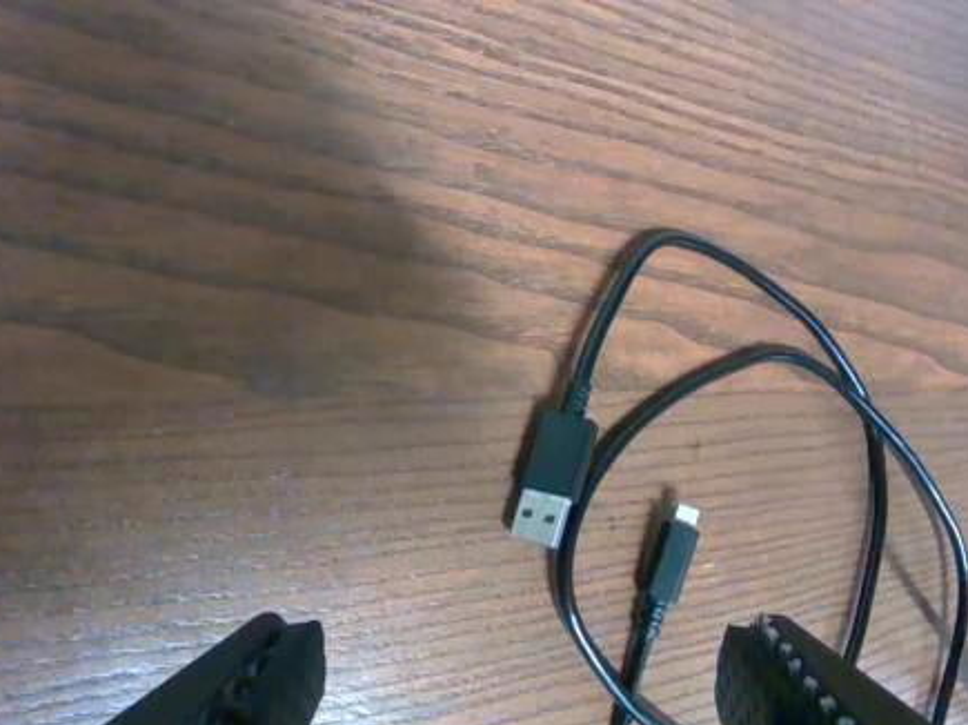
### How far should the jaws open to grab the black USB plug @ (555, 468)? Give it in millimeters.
15 mm.

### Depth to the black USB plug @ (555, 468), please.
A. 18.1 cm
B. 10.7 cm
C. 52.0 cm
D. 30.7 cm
A

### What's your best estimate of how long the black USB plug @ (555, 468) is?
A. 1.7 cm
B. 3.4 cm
B

